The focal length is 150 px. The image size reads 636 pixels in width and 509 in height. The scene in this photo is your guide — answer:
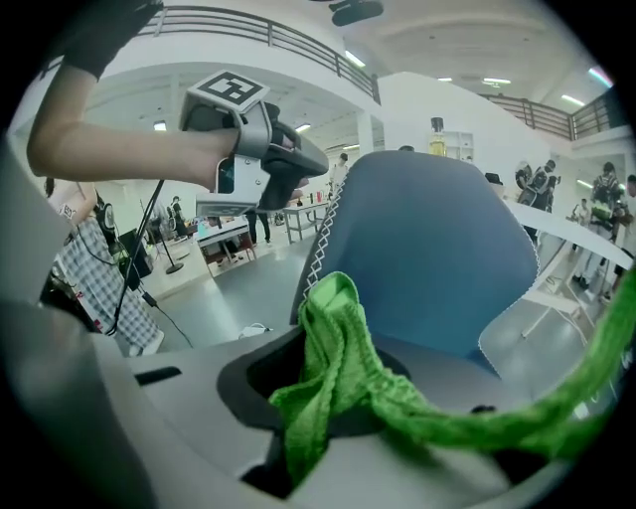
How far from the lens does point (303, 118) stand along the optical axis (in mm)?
2955

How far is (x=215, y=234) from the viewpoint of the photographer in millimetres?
1316

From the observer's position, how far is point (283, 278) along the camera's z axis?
133.2 cm

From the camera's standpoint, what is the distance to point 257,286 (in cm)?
125.9

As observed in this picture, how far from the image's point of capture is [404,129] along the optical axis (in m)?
2.523

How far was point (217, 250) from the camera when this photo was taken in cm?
164.0

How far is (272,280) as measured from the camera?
4.321ft

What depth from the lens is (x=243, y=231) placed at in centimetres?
153.5

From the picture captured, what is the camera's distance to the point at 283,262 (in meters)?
1.618
